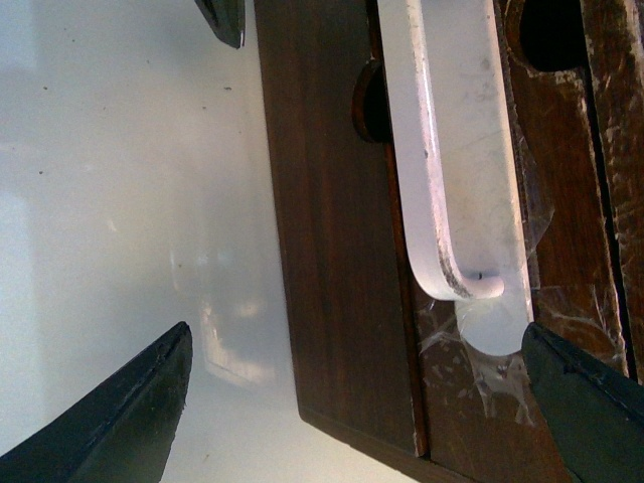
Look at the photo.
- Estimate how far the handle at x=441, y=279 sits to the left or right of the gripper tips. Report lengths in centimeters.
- For the handle at x=441, y=279: 2.9 centimeters right.
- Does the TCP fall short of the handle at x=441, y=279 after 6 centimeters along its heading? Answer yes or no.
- no
